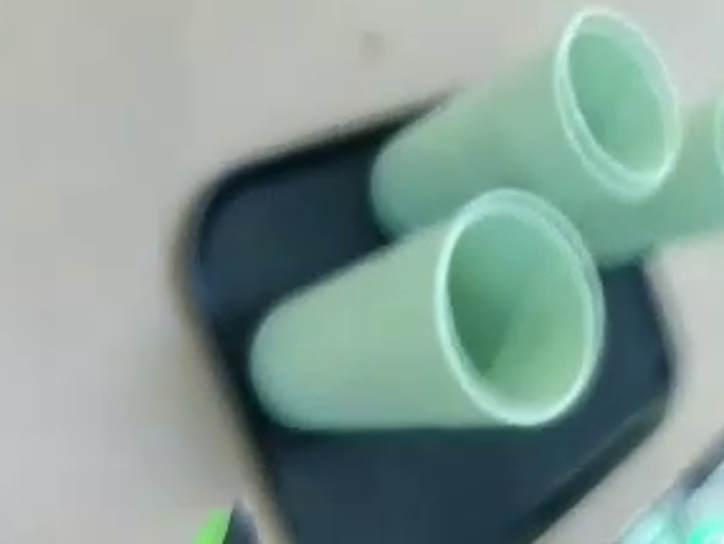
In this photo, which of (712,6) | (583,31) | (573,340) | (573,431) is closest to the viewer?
(573,340)

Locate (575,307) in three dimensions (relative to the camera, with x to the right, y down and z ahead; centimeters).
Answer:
(8.9, 1.6, 37.8)

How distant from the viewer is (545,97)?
1.308 ft

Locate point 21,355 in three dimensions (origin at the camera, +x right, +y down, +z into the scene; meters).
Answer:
(-0.152, 0.040, 0.394)

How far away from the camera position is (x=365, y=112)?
0.536 metres

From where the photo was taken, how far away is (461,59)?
0.590 metres

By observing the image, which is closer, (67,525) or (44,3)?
(67,525)

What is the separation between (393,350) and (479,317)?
8.5cm

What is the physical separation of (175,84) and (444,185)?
0.489 ft

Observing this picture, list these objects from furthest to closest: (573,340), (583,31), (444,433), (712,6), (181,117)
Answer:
1. (712,6)
2. (444,433)
3. (181,117)
4. (583,31)
5. (573,340)

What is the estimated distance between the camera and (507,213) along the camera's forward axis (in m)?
0.368

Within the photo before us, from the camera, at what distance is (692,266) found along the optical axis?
701mm

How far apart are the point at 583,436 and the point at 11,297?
37.0 cm

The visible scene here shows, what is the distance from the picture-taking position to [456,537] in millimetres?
515

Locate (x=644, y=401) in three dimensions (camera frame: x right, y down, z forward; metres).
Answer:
(0.198, 0.095, 0.633)

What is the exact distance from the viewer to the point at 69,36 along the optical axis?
43.3 centimetres

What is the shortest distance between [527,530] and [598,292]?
0.591 ft

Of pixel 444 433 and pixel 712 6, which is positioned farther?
pixel 712 6

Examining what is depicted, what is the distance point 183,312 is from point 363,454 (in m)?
0.124

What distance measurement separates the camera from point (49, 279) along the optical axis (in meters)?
0.408

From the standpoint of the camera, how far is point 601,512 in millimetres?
587

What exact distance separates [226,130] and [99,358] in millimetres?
139

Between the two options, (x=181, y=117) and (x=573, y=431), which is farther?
(x=573, y=431)
